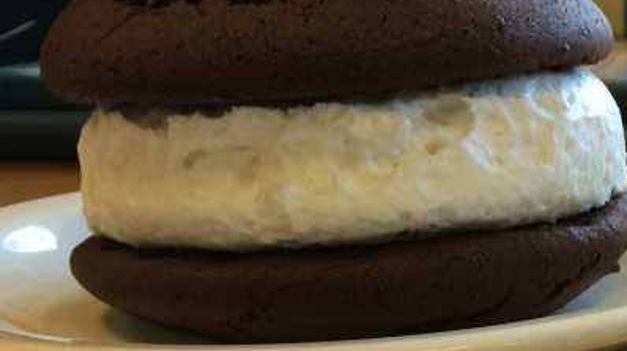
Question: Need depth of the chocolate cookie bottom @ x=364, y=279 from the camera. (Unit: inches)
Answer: Roughly 15.5 in.

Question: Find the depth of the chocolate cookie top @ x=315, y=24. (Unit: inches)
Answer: About 15.4 in.

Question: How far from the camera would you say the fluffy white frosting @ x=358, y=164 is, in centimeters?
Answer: That's 39.6 cm.

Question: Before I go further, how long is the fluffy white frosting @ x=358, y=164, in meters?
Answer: Looks like 0.115 m.

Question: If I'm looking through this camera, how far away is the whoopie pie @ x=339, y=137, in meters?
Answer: The camera is 0.395 m from the whoopie pie @ x=339, y=137.

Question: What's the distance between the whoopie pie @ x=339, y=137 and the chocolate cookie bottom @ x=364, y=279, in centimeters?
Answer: They're about 3.0 cm apart.

